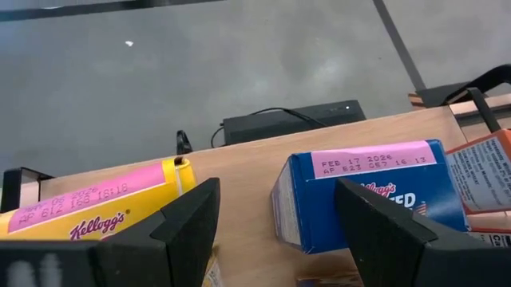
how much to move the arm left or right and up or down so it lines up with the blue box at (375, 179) 4.1 cm right and 0.4 cm up
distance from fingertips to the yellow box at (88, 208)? 7.5 cm
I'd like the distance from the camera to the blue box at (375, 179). 11.1 cm
